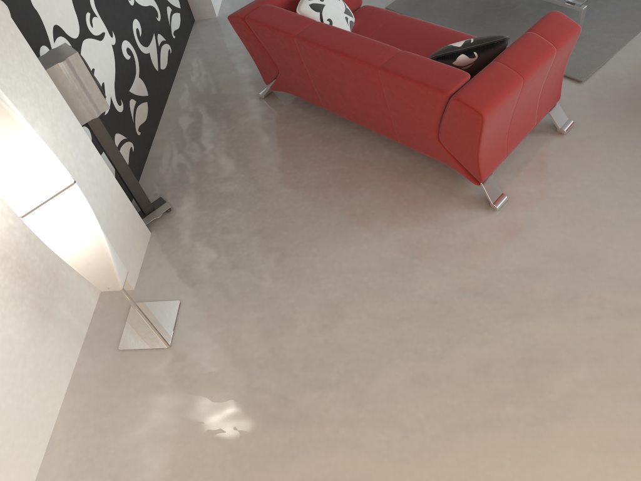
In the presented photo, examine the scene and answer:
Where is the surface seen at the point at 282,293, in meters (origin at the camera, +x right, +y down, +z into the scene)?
(-0.20, 0.27, 2.88)

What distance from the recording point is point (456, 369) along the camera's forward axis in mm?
2467

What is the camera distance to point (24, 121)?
184cm

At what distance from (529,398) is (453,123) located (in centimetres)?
128

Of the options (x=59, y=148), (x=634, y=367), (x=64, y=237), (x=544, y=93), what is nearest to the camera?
(x=64, y=237)

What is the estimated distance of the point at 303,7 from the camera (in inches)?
129

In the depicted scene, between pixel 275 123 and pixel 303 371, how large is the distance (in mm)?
1844

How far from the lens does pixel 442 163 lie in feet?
10.7

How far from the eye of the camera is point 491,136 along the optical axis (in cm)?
271

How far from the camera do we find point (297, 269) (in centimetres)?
296

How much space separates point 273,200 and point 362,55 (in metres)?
0.99

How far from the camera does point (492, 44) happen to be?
2.74m

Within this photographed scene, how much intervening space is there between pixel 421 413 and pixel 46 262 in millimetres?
1878

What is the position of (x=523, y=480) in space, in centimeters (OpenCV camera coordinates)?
(78, 92, 214)

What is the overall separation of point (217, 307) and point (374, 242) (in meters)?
0.90

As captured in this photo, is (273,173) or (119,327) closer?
(119,327)

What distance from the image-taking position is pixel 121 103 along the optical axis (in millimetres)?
3474

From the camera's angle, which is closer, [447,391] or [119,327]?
[447,391]

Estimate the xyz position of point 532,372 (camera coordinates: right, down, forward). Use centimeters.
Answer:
(92, 57, 240)

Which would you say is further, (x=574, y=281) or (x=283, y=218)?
(x=283, y=218)

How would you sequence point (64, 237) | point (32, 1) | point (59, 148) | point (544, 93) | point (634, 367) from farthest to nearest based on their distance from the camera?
point (544, 93), point (32, 1), point (59, 148), point (634, 367), point (64, 237)

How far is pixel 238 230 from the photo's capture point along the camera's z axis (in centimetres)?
321

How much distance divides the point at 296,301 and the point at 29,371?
126cm
